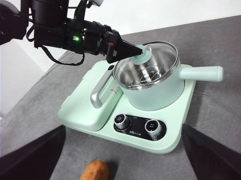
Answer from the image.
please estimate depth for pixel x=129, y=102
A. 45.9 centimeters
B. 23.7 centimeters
A
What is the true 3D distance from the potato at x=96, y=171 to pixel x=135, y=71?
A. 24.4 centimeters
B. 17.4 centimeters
A
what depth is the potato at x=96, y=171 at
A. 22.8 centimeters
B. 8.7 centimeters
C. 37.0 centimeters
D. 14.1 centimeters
C
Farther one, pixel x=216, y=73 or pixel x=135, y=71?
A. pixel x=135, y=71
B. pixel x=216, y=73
A
